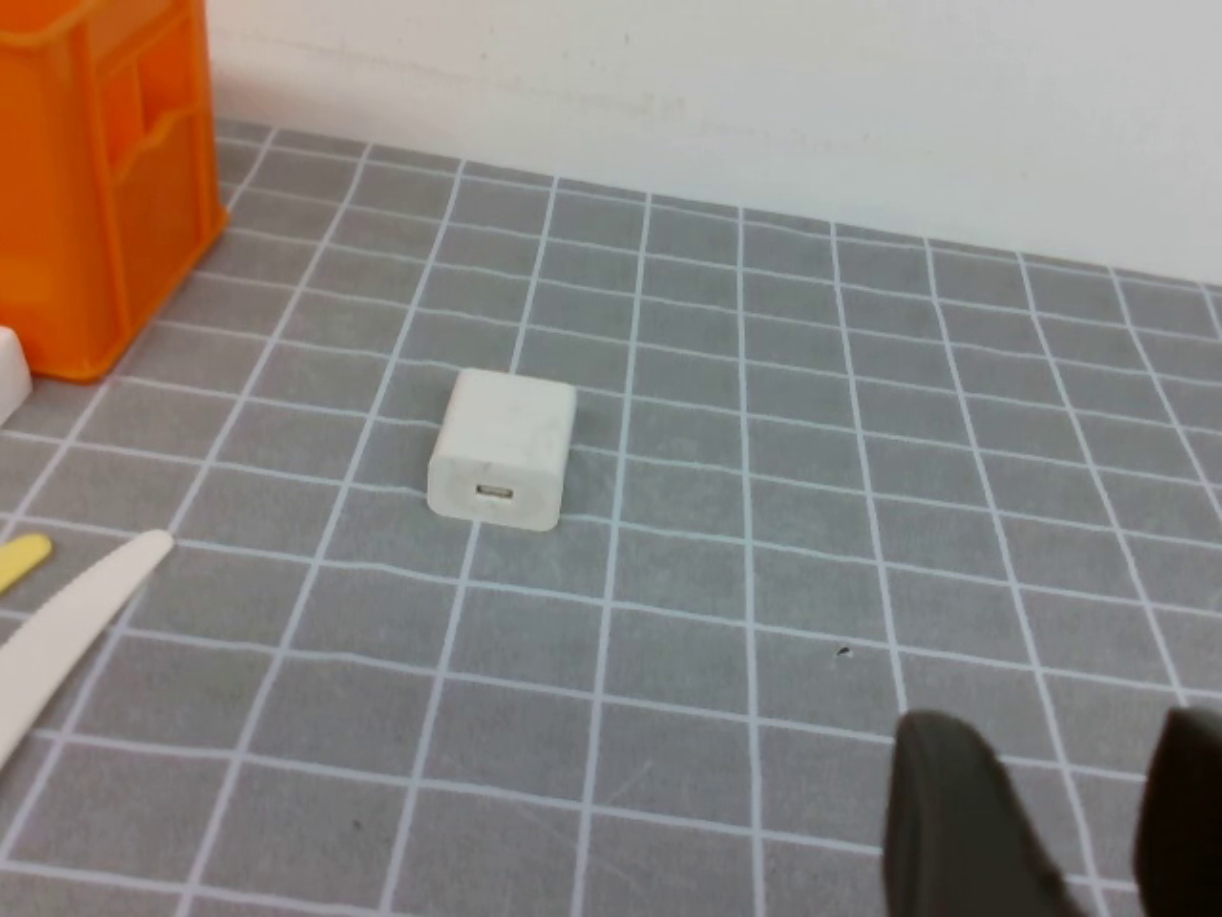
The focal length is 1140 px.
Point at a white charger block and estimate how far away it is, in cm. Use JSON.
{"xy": [499, 463], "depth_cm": 38.7}
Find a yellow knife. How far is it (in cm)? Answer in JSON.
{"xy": [31, 545], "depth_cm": 37.1}
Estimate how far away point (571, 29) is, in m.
0.548
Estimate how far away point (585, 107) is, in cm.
57.1
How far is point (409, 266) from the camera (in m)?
0.515
